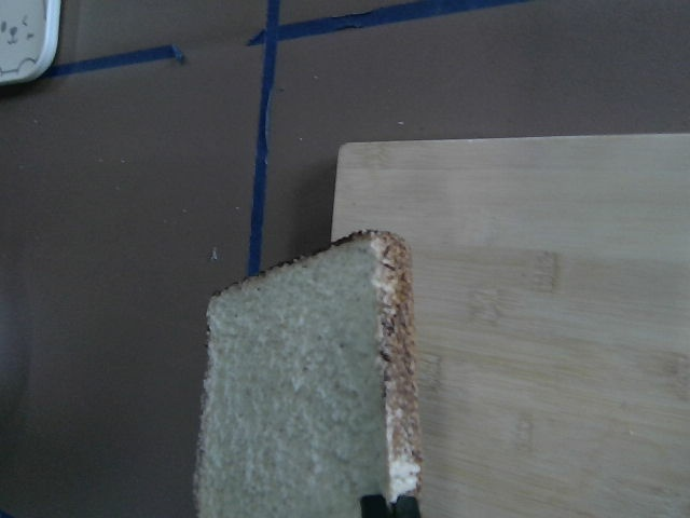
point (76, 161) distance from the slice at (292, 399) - 35 centimetres
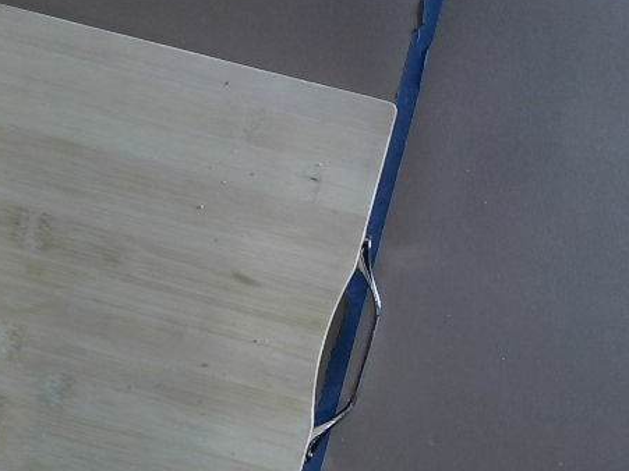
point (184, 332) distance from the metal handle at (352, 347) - 9 centimetres
